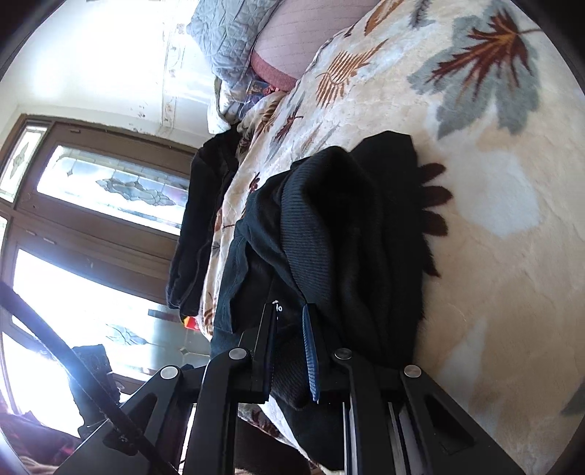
What depth would a depth sensor at the camera report for the surface at (308, 151) in m?
Depth: 0.266 metres.
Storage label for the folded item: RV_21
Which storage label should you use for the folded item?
RV_21
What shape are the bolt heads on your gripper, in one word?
Round
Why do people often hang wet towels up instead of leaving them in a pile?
Hanging them lets air reach the fabric so they dry faster and don't smell musty.
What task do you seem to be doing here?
Handling or folding clothes
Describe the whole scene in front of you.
A dark piece of clothing lies crumpled on a bed with a pale sheet printed with leaves. Your black gripper fingers reach toward it from the bottom of the view. Pillows or bedding sit at the far end, and bright light comes in from the left.
